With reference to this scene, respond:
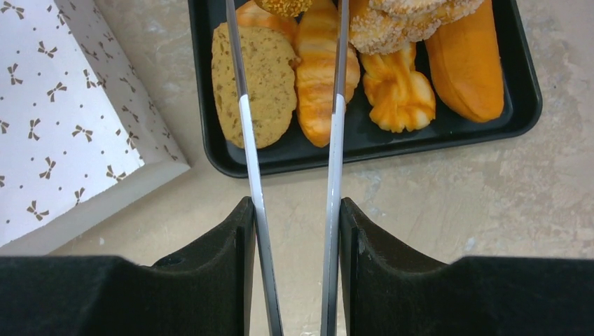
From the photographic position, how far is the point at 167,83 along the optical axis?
12.79 inches

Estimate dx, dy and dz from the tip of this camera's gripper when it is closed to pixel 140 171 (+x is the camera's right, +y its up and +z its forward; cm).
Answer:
(-13.1, 1.6, 9.5)

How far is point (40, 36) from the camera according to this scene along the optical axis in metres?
0.245

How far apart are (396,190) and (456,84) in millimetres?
118

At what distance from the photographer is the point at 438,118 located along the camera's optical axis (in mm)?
321

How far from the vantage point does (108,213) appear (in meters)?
0.294

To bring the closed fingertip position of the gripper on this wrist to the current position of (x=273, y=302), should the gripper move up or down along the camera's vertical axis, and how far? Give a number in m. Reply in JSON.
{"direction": "down", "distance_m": 0.043}

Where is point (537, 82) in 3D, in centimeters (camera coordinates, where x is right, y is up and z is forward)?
(24.1, 9.2, 30.5)

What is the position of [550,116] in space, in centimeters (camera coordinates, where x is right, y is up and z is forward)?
(27.1, 6.1, 32.6)

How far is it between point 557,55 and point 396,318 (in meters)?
0.417

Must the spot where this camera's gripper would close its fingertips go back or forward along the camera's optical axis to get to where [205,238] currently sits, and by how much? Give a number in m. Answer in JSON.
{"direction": "back", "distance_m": 0.056}

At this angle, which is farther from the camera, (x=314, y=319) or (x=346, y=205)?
(x=314, y=319)

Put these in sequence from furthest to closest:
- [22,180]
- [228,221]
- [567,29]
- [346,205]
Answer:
[567,29] > [22,180] > [346,205] > [228,221]

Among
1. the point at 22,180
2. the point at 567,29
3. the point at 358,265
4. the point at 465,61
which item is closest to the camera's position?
the point at 358,265

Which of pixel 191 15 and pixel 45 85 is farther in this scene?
pixel 191 15

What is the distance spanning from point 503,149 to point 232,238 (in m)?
0.332

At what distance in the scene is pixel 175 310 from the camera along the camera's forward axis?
5.1 centimetres

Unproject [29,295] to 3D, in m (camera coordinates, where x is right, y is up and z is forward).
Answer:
(-0.029, -0.013, 0.032)

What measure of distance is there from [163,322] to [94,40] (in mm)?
316

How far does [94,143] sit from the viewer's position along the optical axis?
23.9 centimetres

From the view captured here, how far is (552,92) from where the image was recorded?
0.330 meters

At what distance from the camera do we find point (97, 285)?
0.107 feet

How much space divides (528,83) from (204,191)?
0.353 metres

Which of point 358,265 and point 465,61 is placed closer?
point 358,265

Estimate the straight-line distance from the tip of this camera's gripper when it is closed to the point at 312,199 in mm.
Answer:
163

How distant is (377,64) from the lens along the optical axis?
30.1cm

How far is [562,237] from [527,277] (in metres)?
0.374
